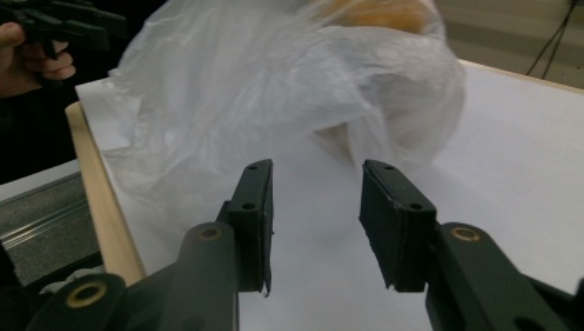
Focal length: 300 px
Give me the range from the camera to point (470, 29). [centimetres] 135.6
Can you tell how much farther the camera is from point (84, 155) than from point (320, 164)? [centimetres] 4.5
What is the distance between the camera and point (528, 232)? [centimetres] 21.5
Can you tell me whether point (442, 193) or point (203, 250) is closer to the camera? point (203, 250)
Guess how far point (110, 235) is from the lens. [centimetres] 24.2
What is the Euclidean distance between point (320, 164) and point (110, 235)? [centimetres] 19.0
